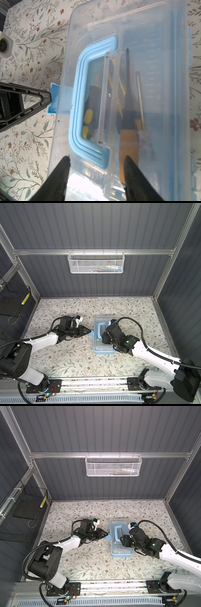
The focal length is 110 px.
Prompt: Along the gripper's pointing direction, would the blue handle @ <79, 104> lie beyond a 0.035 meters advance? (yes/no)
Response: yes

Prompt: Where's the blue handle @ <79, 104> relative to the claw, left or right? Tell me briefly.
Response: The blue handle @ <79, 104> is positioned to the gripper's left.

Prompt: From the gripper's perspective, how far above or below its aim is the blue handle @ <79, 104>? Answer in a sentence.
Response: Looking through the wrist camera, the vertical separation between the gripper's forward line and the blue handle @ <79, 104> is 0.02 meters up.

